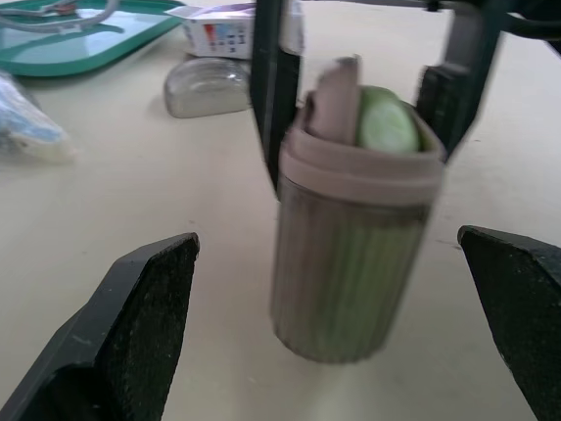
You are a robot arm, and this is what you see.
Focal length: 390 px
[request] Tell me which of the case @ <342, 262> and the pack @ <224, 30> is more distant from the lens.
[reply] The pack
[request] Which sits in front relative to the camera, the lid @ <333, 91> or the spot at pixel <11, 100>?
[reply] The lid @ <333, 91>
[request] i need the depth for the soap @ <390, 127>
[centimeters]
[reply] 9.8 cm
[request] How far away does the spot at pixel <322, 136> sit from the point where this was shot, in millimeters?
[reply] 98 mm
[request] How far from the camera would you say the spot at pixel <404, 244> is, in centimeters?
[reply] 10.2 cm
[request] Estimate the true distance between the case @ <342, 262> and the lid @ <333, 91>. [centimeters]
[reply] 4.6 cm
